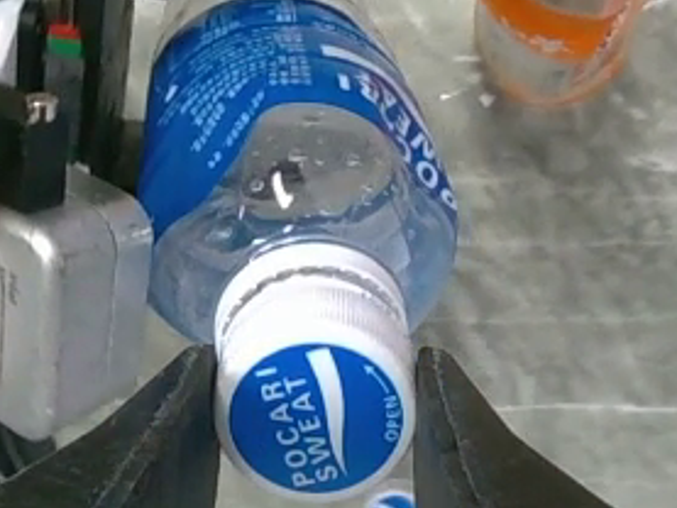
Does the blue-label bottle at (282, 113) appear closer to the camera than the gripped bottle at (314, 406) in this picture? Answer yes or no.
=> no
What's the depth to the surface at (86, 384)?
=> It's 6.6 in away.
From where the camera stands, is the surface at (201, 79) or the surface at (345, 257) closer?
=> The surface at (345, 257), it seems.
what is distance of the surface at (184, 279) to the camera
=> About 7.3 in from the camera.
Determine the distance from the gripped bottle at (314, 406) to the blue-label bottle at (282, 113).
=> Looks like 2.9 in.
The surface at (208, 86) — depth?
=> Roughly 7.8 in from the viewpoint.
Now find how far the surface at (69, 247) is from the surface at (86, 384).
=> Straight line: 1.1 in.
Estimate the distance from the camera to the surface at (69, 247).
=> Somewhere near 6.0 in.
